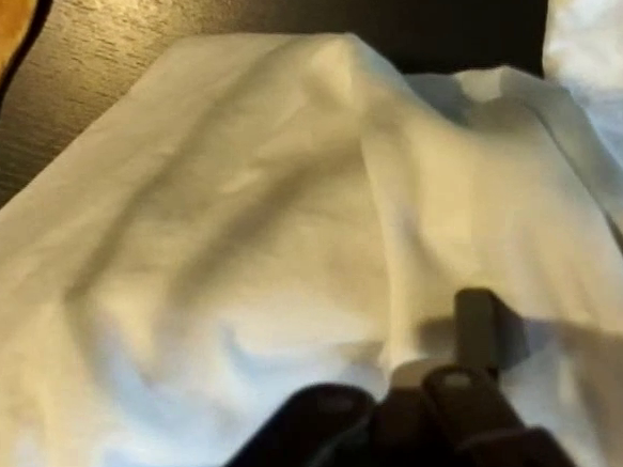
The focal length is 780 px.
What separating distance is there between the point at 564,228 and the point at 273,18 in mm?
298

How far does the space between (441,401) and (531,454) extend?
25 millimetres

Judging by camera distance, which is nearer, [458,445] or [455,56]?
[458,445]

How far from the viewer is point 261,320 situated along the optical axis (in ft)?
0.57

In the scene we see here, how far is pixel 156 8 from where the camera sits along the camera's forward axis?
43.2cm

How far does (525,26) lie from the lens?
0.41 meters

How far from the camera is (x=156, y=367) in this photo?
0.18 meters

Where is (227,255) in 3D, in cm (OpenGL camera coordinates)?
(-1.8, -0.5, -18.0)

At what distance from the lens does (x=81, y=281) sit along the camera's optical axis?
0.623ft

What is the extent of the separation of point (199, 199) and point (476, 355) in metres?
0.08

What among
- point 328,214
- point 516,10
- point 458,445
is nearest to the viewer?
point 458,445

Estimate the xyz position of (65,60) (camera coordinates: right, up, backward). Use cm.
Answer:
(-12.6, 9.1, -44.5)

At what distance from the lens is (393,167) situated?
17.4 centimetres

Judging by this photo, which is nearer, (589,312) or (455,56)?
(589,312)

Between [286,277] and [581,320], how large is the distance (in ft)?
0.21

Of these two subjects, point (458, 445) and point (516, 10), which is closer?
point (458, 445)

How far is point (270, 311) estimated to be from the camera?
174mm

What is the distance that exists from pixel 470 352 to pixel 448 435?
0.03 m

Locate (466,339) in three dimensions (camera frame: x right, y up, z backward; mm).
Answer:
(29, -20, -142)

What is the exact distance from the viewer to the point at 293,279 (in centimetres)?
17.4

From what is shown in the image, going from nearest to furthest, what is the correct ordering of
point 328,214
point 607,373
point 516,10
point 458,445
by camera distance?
point 458,445
point 607,373
point 328,214
point 516,10

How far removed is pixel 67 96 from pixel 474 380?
0.37m

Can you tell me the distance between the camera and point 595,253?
157 millimetres
